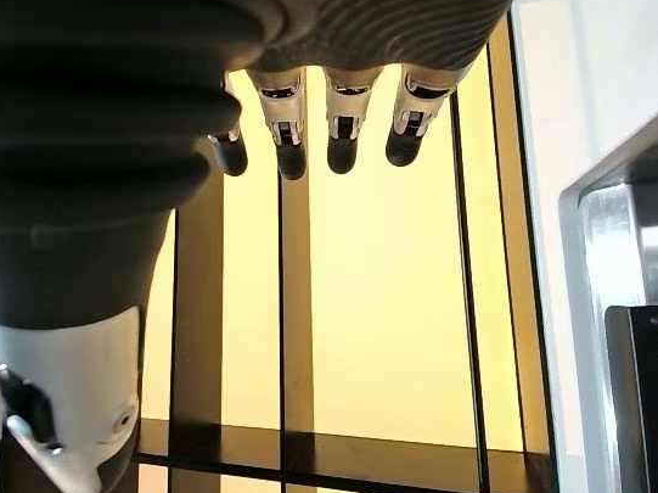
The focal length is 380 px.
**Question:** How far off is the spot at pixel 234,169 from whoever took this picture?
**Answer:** 0.158 metres

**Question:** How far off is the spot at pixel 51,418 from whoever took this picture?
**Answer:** 0.057 metres

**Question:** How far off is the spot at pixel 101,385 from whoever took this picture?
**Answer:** 0.060 metres

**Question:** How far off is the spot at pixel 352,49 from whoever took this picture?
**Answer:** 0.083 metres

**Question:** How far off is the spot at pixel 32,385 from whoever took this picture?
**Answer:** 0.054 metres

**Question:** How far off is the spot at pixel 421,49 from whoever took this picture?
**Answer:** 0.085 metres

